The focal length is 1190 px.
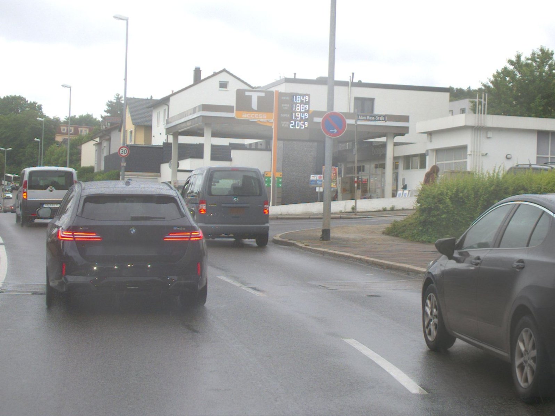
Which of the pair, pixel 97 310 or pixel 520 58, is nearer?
pixel 97 310

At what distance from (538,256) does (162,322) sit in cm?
587

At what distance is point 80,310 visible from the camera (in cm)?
1281

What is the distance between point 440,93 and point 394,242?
50434 mm

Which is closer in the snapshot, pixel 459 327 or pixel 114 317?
pixel 459 327

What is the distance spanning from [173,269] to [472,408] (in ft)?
18.0

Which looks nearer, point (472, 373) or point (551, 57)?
point (472, 373)

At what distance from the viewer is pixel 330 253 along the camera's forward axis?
78.9 feet

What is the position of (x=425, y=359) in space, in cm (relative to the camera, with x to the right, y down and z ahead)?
(128, 131, 1032)

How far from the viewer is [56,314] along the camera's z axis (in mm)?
12728

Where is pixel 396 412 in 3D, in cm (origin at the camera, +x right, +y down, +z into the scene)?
(78, 133, 784)

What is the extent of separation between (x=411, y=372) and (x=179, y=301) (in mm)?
4215

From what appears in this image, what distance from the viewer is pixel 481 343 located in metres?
9.46

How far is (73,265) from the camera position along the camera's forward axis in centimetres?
1275

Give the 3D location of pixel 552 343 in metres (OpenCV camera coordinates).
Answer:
(1.77, 0.87, 7.70)

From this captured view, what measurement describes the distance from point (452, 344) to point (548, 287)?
113 inches

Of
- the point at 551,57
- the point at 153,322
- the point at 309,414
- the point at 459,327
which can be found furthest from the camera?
the point at 551,57

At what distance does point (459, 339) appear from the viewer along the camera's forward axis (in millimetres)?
10241

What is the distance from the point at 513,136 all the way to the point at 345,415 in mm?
44764

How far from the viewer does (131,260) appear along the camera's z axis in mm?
12860

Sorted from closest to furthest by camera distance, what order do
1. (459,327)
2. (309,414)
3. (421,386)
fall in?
(309,414) → (421,386) → (459,327)

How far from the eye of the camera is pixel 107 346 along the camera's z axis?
10.7m

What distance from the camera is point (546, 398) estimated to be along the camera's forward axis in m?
7.75
